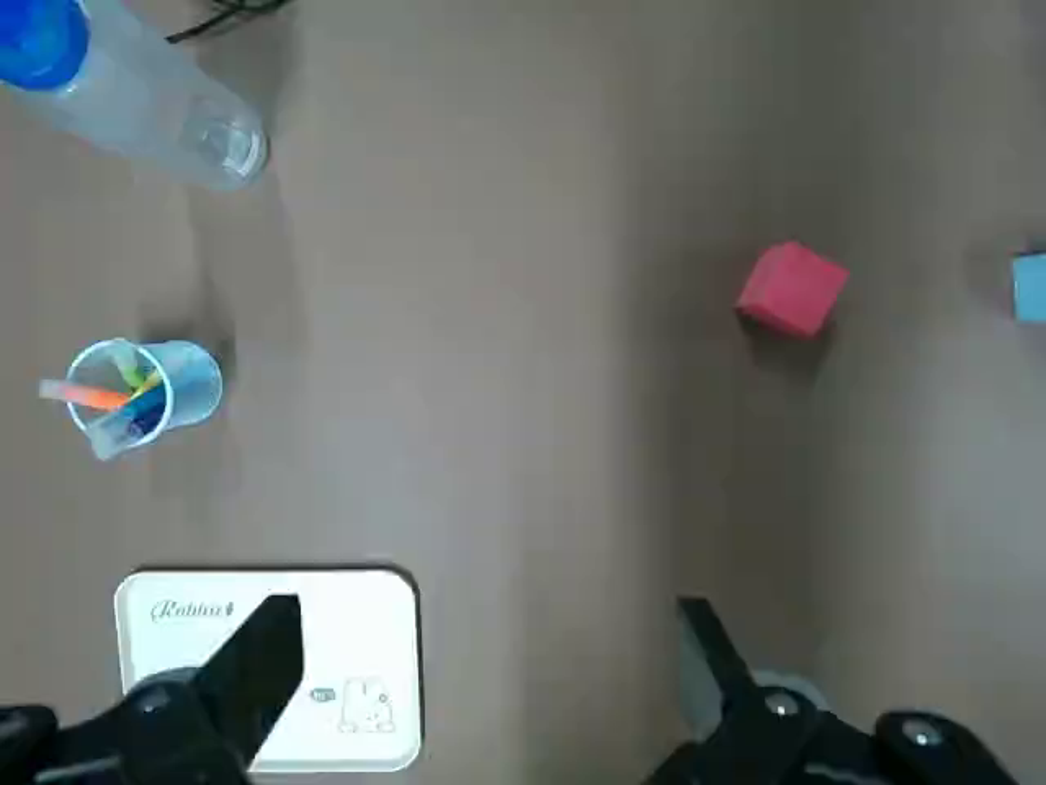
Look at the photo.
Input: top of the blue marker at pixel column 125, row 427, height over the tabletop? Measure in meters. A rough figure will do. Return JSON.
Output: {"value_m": 0.11}
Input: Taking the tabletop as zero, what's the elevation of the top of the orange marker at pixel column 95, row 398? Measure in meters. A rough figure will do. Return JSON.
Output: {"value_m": 0.11}
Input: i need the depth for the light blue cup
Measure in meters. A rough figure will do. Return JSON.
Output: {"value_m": 0.56}
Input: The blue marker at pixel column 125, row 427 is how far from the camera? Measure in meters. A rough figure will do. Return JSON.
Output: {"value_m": 0.52}
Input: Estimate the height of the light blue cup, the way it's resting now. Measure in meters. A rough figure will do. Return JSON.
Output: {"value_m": 0.09}
